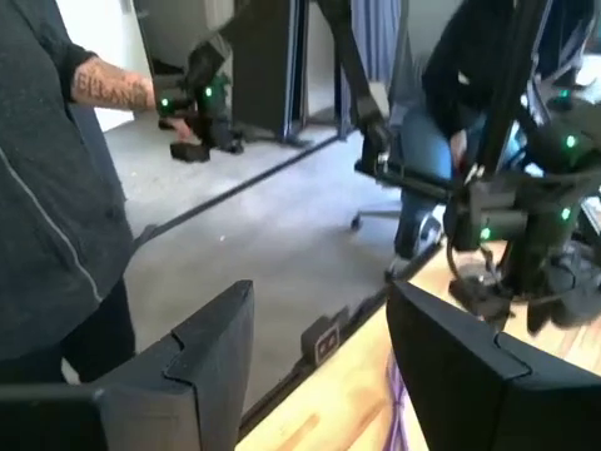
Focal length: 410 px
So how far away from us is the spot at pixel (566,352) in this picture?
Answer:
Around 1.8 ft
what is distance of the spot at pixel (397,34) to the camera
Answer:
Around 5.4 ft
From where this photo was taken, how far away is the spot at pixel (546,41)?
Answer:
Around 4.3 ft
